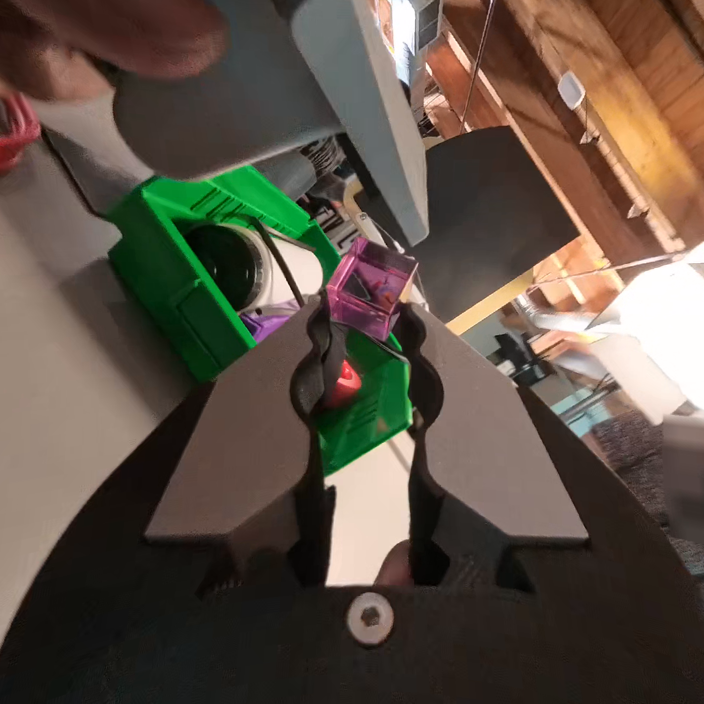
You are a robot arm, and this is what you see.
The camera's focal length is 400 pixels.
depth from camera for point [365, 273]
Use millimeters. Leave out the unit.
142
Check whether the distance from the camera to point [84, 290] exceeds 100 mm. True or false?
true
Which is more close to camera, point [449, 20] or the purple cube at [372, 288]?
purple cube at [372, 288]
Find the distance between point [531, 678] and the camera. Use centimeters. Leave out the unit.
4.6
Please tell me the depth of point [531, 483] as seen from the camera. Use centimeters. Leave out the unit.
7.3
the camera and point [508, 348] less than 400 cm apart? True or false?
true
